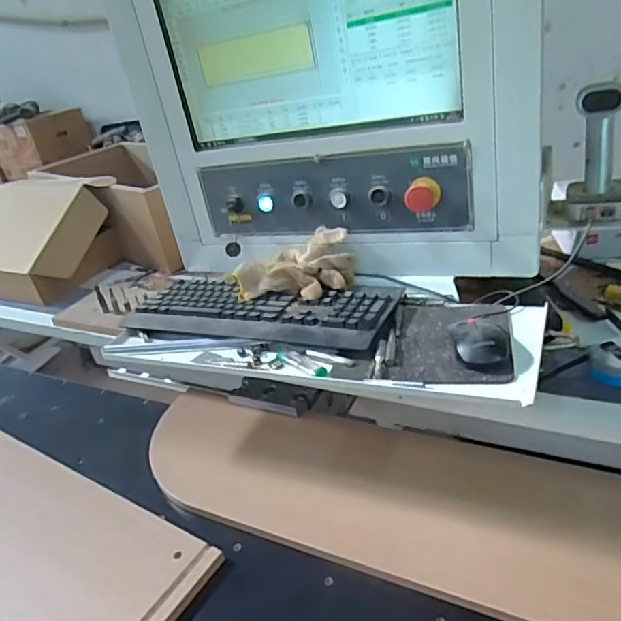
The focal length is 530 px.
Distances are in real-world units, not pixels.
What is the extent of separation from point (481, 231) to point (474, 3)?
280 millimetres

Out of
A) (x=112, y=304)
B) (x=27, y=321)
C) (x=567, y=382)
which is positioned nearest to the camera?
(x=567, y=382)

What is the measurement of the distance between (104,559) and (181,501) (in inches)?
4.92

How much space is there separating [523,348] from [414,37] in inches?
16.22

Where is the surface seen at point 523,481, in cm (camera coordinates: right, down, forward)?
(29.4, 23.5, 72.9)

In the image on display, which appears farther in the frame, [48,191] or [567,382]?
[48,191]

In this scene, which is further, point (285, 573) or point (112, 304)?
point (112, 304)

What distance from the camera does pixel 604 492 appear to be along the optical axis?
69.7 centimetres

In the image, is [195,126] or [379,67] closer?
[379,67]

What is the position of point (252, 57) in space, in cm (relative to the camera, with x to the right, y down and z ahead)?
(-8.4, -36.7, 76.7)

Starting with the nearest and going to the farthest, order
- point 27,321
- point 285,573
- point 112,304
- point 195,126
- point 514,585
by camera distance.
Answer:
point 514,585
point 285,573
point 195,126
point 112,304
point 27,321

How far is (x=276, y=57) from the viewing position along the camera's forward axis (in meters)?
0.754

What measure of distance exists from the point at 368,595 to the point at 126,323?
1.790ft

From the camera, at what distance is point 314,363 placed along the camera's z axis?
690 millimetres

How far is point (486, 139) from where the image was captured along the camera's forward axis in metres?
0.679

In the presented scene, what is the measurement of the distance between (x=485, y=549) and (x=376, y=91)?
60.9 centimetres

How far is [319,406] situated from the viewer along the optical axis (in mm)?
1016

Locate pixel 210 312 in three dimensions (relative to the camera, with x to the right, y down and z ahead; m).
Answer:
(-0.156, 0.003, 0.822)

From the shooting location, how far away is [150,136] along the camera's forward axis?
88.3 centimetres

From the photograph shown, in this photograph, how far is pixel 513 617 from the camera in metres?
0.589

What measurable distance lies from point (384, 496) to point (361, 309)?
0.268 metres

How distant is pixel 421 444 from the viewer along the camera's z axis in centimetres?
82.3

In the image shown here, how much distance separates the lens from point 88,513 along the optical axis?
800mm
